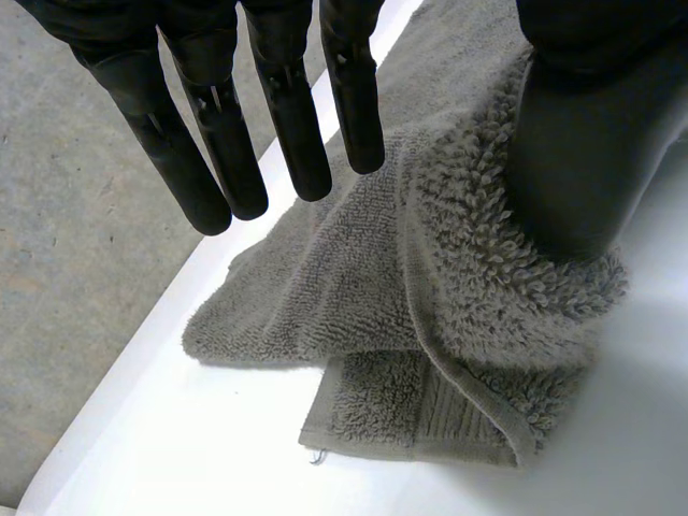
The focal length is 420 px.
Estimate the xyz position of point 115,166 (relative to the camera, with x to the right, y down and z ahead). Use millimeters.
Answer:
(-311, -129, 567)

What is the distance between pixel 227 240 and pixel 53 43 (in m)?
0.323

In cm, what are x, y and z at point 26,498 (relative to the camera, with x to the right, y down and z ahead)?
(-40.7, 30.3, 53.6)

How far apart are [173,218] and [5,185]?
19.6cm

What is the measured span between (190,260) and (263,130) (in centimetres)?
23.4

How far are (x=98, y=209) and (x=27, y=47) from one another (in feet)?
0.666

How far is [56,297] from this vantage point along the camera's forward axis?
1.809 ft

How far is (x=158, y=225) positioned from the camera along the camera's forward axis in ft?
1.984

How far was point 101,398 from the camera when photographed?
0.528 metres

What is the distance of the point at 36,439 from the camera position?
1.836 ft

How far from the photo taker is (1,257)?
1.695 feet

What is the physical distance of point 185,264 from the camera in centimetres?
61.7

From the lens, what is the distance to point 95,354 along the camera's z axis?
58.3cm

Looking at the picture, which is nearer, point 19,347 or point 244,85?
point 19,347

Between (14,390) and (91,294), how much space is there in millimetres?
151

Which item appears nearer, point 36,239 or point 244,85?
point 36,239

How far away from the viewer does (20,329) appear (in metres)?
0.536

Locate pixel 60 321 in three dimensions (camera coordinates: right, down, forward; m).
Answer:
(-0.379, 0.081, 0.558)

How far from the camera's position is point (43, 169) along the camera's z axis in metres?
0.527

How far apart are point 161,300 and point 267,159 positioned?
0.255 metres
